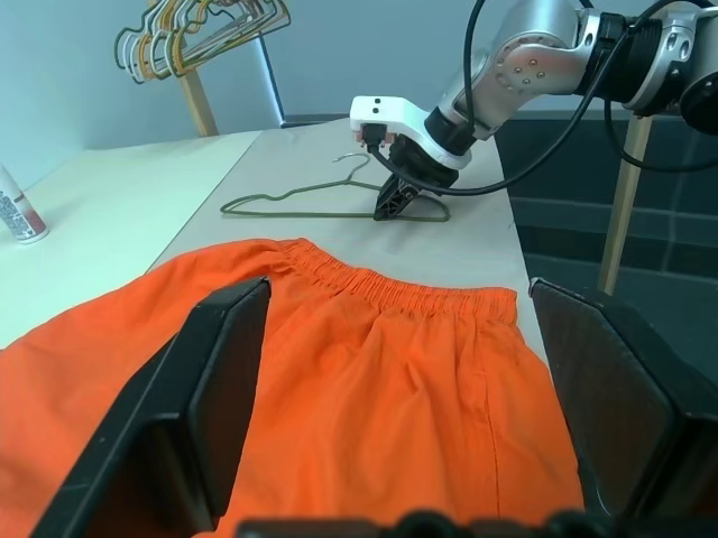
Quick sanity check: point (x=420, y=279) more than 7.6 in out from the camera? yes
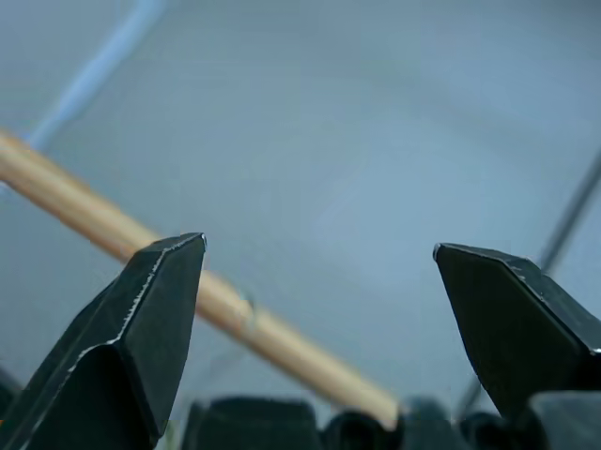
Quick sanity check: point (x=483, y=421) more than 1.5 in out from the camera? yes
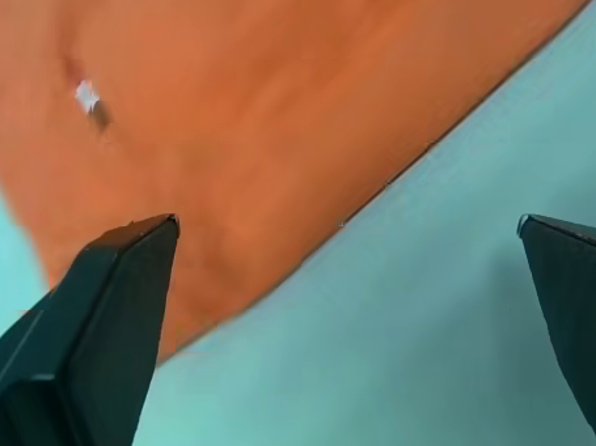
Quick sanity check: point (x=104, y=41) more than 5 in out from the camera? yes
